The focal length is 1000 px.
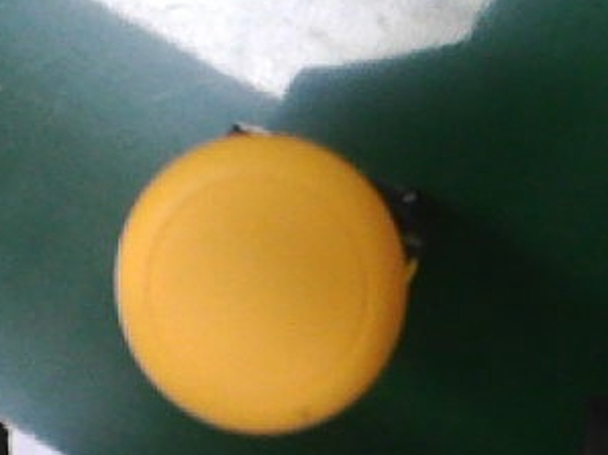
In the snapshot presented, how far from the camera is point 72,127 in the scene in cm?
20.2

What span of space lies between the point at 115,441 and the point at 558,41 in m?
0.120

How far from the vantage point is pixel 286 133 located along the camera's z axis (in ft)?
0.652

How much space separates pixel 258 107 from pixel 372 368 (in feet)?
0.293

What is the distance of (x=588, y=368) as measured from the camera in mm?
199

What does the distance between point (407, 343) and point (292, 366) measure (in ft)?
0.279

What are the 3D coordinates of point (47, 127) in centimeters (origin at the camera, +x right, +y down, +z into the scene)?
(-5.2, -2.0, 20.2)

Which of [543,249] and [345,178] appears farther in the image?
[543,249]

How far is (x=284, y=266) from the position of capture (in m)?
0.119

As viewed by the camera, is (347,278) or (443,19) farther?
(443,19)

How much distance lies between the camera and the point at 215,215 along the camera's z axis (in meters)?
0.120

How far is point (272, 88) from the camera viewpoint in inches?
7.79

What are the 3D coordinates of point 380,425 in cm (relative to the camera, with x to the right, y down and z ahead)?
(1.5, 4.0, 20.4)

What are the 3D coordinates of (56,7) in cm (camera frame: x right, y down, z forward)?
(-4.9, -4.4, 19.9)

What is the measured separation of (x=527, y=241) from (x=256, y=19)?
0.069 m

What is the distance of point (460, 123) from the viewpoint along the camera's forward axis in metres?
0.195

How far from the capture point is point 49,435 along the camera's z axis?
210 millimetres

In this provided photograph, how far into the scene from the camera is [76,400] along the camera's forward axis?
208 mm

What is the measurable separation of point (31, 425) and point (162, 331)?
3.96 inches

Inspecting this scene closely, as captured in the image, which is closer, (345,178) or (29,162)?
(345,178)

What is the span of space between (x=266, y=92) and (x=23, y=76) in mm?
49
